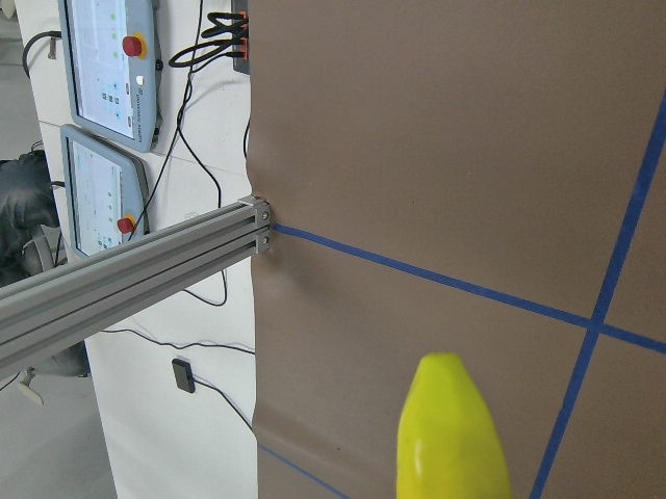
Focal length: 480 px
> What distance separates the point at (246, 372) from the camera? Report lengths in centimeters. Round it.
Around 92 centimeters.
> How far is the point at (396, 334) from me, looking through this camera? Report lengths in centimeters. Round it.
Around 55 centimeters.
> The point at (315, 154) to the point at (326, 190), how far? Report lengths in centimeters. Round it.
Around 4 centimeters.
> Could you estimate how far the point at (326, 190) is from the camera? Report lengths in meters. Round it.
Around 0.54 meters.
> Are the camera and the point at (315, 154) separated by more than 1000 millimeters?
No.
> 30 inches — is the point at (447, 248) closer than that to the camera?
Yes.
